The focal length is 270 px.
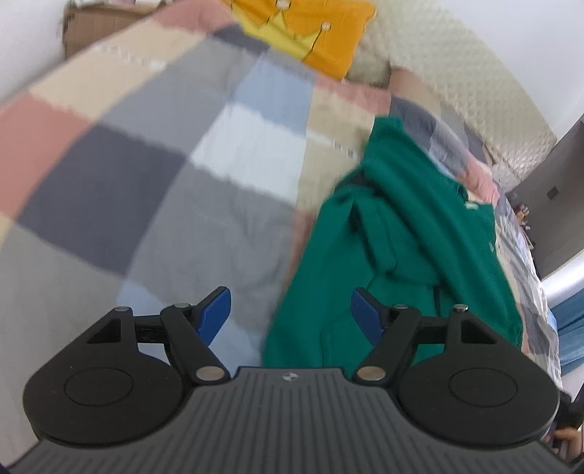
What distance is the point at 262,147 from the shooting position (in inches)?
16.73

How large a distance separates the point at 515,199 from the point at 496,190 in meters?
0.710

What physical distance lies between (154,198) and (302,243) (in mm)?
187

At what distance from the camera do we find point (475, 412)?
0.039m

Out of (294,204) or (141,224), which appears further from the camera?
(294,204)

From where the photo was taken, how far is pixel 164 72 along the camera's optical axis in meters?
0.428

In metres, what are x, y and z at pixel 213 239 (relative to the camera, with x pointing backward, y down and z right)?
(-0.292, 0.010, -0.086)

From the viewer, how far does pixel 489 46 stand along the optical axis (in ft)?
2.424

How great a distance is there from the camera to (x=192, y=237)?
27.9 centimetres

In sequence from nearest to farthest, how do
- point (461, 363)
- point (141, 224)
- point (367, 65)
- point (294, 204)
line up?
point (461, 363) → point (141, 224) → point (294, 204) → point (367, 65)

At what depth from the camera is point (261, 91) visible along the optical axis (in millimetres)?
533

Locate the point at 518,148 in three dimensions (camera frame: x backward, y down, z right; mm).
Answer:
(-1018, -425, 1187)

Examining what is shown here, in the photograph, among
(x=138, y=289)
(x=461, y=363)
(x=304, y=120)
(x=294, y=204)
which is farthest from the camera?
(x=304, y=120)

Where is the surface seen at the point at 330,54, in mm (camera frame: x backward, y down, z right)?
(-756, -574, 126)

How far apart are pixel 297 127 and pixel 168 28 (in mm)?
470

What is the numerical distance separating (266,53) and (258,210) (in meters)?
0.551

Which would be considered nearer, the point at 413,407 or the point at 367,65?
the point at 413,407

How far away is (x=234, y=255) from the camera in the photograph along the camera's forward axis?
294 mm

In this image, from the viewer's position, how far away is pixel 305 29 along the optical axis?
28.21 inches

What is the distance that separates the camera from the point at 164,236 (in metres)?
0.262

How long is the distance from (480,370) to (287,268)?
26.9 centimetres

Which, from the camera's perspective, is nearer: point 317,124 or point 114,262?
point 114,262

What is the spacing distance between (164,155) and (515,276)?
3.422ft
